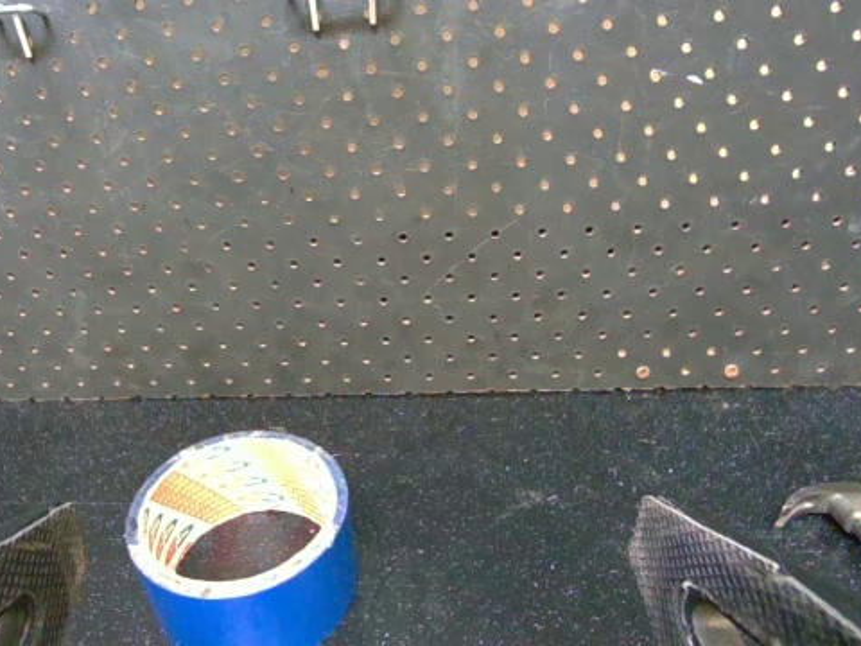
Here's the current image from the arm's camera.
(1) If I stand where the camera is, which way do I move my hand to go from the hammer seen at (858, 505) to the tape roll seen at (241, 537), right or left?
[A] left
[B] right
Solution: A
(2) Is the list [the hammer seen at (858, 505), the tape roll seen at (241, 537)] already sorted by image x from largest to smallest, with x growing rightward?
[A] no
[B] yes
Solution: B
